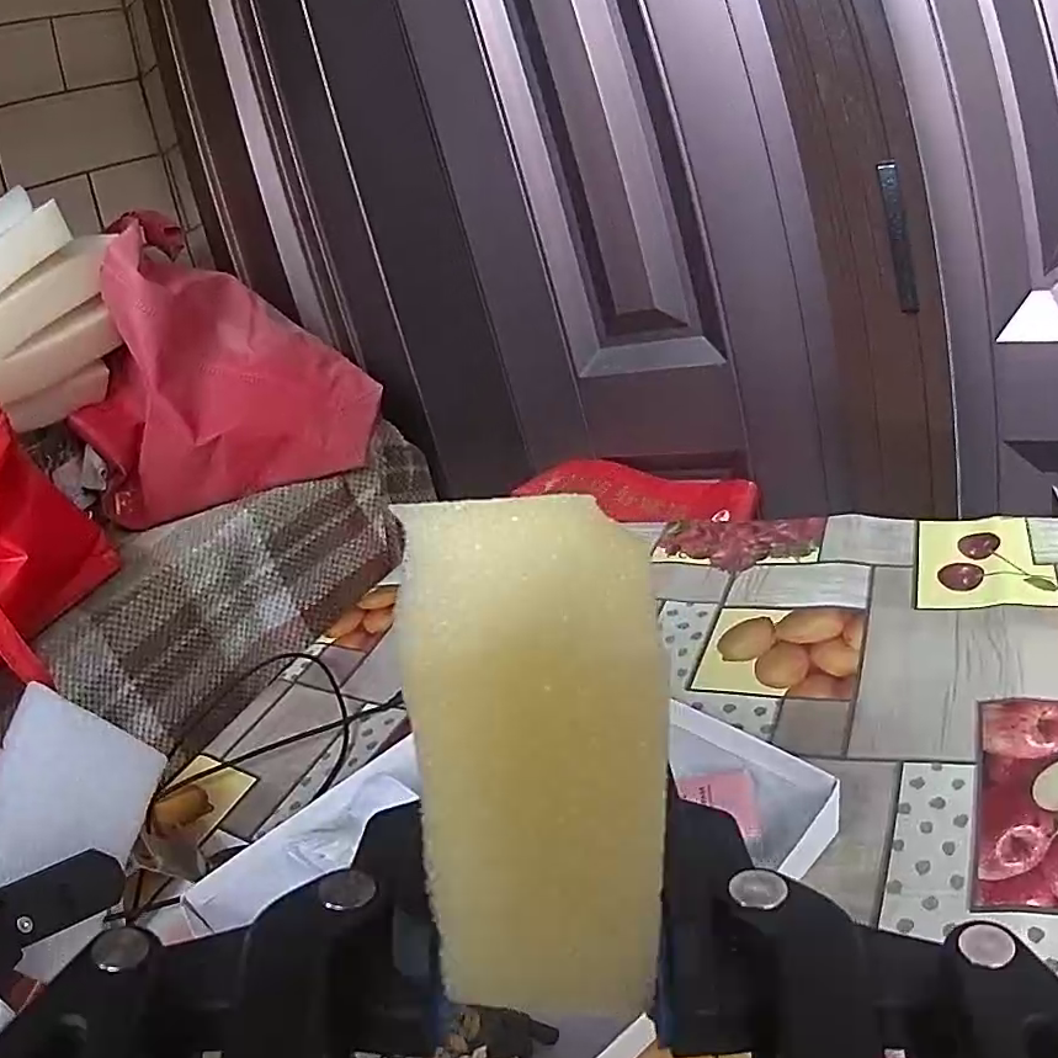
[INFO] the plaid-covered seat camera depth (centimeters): 71
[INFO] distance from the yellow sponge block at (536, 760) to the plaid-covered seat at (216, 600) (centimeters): 72
